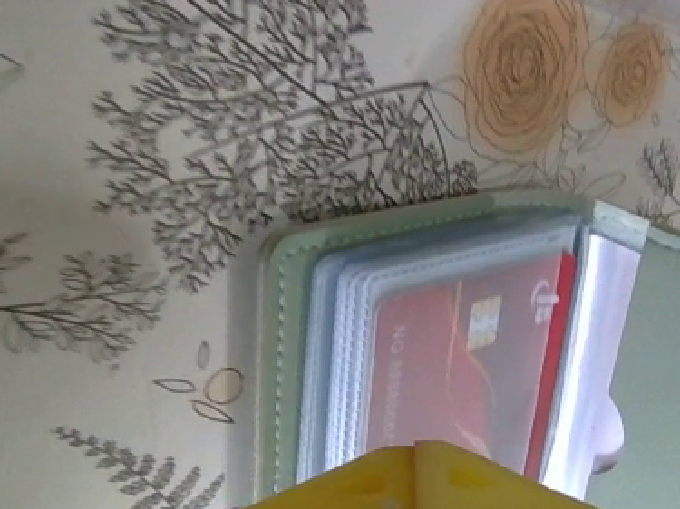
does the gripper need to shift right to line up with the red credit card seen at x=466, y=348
Yep
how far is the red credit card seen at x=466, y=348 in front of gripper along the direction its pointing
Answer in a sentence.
The forward distance from the fingertips along the gripper's axis to the red credit card seen at x=466, y=348 is 47 millimetres.
